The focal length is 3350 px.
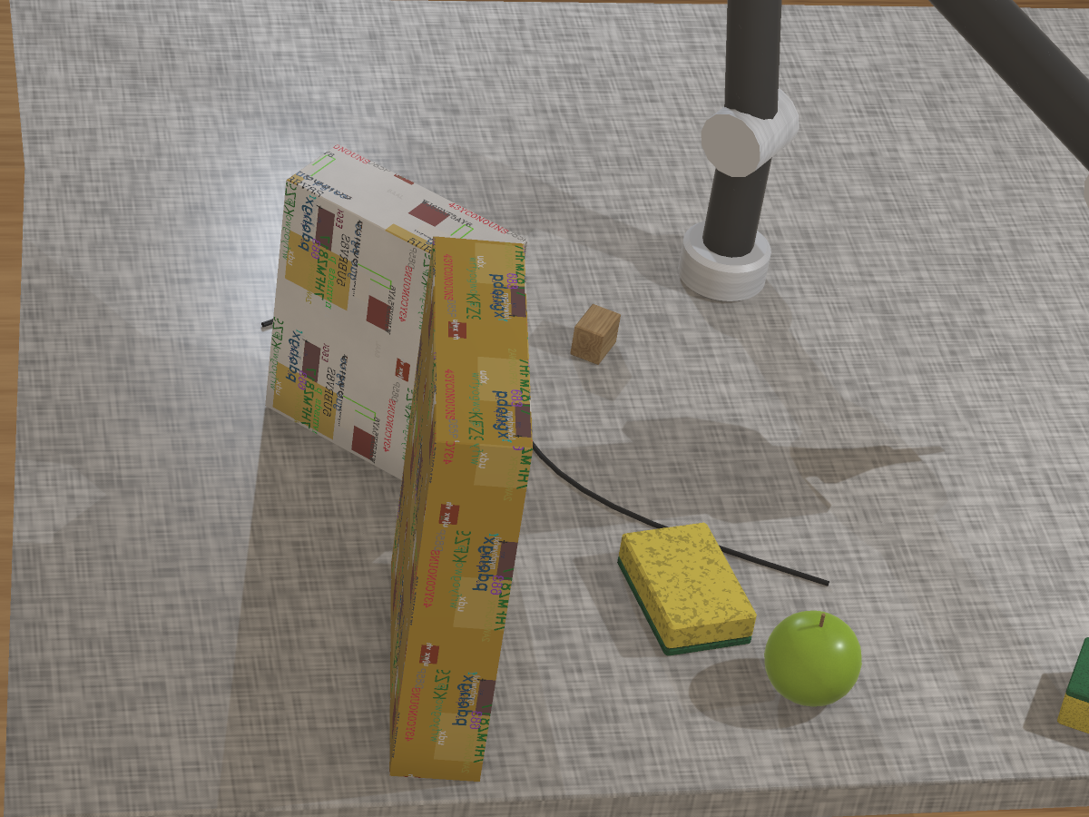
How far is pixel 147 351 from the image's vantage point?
2424mm

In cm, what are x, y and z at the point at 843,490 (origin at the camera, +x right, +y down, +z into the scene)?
(21.4, 5.9, 240.1)

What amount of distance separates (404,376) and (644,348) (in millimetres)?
268

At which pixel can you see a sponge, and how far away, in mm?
(686, 589), 2257 mm

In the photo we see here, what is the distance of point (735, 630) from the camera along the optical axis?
224.8cm

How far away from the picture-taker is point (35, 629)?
2188 millimetres

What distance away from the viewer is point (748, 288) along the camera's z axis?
2550 mm

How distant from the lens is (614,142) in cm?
270.5

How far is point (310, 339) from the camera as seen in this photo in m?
2.33

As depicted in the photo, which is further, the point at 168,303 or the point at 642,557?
the point at 168,303

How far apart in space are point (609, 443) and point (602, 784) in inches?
13.49

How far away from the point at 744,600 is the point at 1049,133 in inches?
27.88

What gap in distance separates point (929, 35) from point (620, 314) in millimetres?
553

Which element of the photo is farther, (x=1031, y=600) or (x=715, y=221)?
(x=715, y=221)

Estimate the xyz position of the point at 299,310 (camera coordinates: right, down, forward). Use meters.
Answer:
(-0.170, -0.068, 2.323)

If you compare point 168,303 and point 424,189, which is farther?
point 168,303

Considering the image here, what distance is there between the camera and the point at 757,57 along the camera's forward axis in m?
2.44

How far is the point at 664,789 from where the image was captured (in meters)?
2.15
